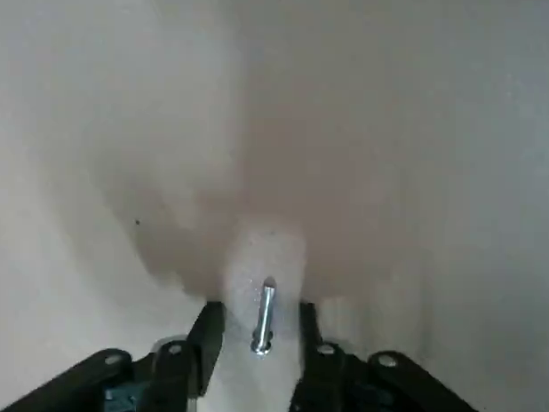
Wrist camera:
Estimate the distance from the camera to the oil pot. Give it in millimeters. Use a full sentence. I'd need a view that shows the oil pot, and this one doesn't.
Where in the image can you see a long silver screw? [264, 316]
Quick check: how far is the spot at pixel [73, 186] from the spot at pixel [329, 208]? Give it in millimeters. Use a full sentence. The distance separating the spot at pixel [73, 186] and the spot at pixel [329, 208] is roughly 106 mm.
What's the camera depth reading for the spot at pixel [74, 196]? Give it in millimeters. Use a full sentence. Along the camera's viewing axis, the spot at pixel [74, 196] is 144 mm out.
